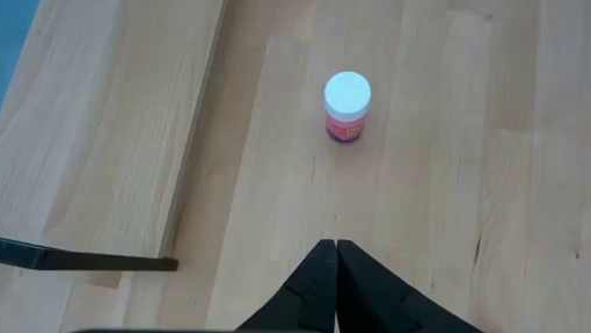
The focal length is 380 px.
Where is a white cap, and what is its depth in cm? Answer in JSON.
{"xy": [348, 92], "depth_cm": 31.6}
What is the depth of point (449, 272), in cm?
34.7
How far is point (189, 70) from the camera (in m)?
0.367
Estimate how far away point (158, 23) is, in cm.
38.3
